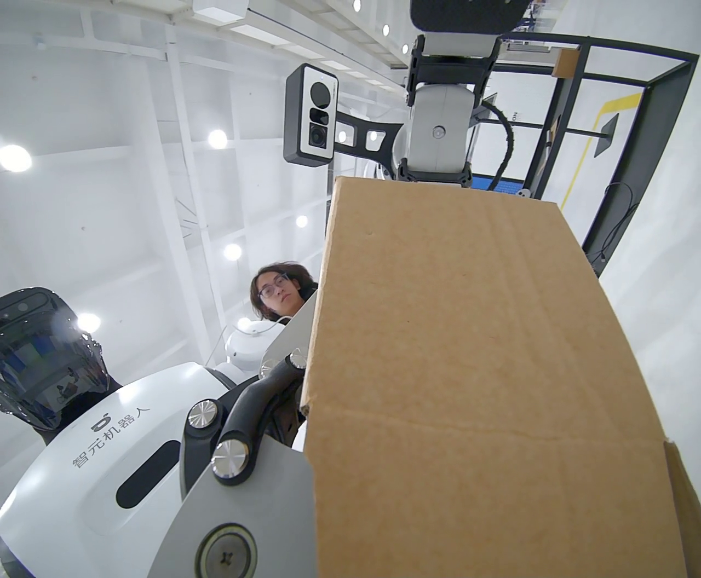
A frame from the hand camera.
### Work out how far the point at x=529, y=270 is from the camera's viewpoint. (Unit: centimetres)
7.9 cm

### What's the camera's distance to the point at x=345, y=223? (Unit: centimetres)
8.8 cm

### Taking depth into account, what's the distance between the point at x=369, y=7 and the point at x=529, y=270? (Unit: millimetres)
5813 mm

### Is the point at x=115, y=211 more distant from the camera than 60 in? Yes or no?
yes

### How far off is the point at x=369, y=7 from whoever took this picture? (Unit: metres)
3.801 m

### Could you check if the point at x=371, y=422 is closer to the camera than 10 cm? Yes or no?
yes

